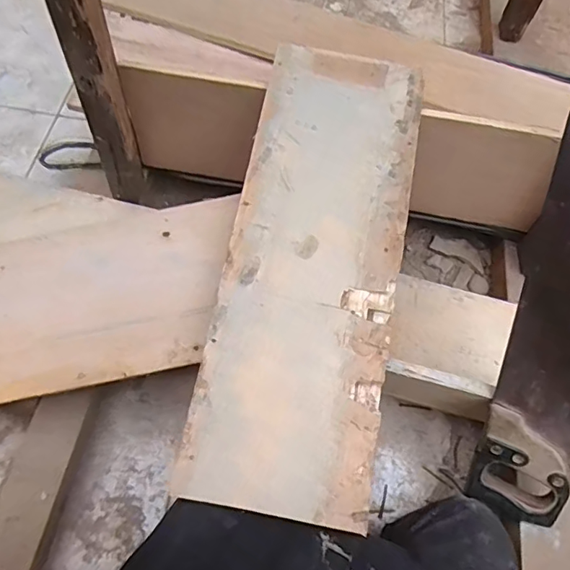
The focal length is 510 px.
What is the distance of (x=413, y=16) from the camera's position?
49.62 inches

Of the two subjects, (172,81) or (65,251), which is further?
(172,81)

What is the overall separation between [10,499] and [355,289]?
50.0 cm

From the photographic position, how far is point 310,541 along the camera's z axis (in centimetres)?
52.0

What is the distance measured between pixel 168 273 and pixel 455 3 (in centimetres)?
111.0

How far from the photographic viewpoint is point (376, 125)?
2.116 feet

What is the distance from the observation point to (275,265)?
58.3cm

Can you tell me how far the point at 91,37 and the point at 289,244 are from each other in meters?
0.33

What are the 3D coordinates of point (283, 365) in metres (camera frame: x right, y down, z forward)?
(-0.002, 0.087, 0.547)

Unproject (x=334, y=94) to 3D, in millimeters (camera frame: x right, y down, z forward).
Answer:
(64, -248, 659)

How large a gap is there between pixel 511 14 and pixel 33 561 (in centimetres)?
130.7

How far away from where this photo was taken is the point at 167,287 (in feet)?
2.09

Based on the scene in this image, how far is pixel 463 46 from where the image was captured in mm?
1213

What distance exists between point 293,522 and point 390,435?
29.4cm

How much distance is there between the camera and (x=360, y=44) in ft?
2.83

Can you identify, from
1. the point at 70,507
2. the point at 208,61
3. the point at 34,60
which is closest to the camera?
the point at 70,507

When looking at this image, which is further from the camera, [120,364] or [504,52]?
[504,52]

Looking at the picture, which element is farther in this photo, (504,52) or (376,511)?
(504,52)

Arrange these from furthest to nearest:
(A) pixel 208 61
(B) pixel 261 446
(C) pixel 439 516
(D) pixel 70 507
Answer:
1. (A) pixel 208 61
2. (D) pixel 70 507
3. (C) pixel 439 516
4. (B) pixel 261 446

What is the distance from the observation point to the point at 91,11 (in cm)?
57.8

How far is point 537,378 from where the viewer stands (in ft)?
1.93

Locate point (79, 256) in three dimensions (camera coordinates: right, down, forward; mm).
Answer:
(-265, -37, 651)

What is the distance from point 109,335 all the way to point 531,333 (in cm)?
50.4
